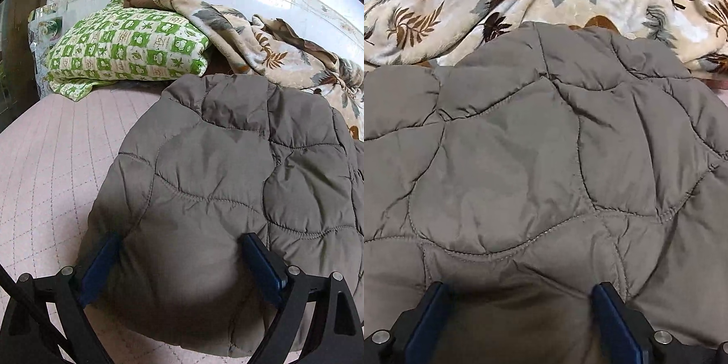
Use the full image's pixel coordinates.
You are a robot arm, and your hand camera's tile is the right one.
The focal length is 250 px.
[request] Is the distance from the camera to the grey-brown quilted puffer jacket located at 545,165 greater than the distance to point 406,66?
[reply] No.
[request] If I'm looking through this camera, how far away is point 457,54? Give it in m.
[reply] 0.37 metres.
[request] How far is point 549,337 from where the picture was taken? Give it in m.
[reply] 0.09 metres.
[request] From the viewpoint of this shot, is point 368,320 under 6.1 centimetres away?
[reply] No.
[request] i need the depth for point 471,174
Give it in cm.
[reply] 14 centimetres.
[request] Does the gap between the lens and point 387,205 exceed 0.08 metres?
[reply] Yes.
